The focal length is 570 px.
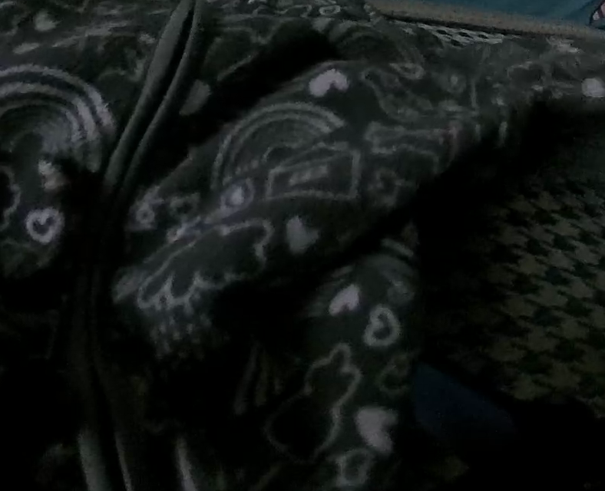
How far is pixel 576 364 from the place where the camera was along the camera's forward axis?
0.816ft

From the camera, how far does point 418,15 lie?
1.618 feet

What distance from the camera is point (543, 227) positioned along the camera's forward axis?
0.316 m

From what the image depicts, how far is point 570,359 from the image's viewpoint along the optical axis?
0.250 metres

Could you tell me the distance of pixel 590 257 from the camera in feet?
1.010

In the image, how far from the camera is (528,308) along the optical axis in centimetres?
26.8

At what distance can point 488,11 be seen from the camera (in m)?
0.550

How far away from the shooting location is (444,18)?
50.3 cm
